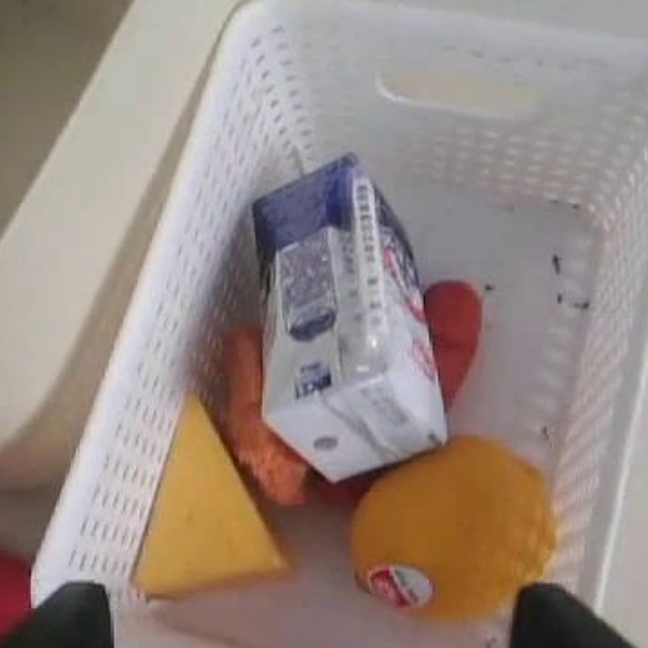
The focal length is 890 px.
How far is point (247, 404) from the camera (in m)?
0.30
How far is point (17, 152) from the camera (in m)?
0.38
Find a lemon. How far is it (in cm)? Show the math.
Position in the image: (453, 533)
Endpoints: (363, 585), (545, 485)
Span in pixels = √((545 − 363)² + (585 − 485)²) = 208 px
Actual span ≈ 6.4 cm
Depth = focal length × actual span ÷ span in pixels = 890 × 6.4 ÷ 208 = 27.4 cm
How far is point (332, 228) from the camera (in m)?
0.29
